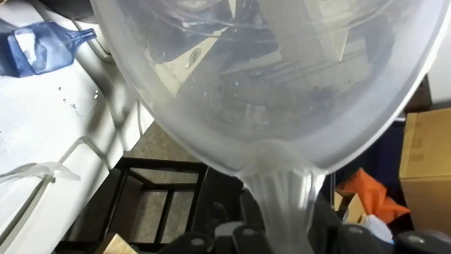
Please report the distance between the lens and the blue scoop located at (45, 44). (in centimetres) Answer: 51.5 cm.
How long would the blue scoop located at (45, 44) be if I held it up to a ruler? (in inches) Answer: 5.1 in.
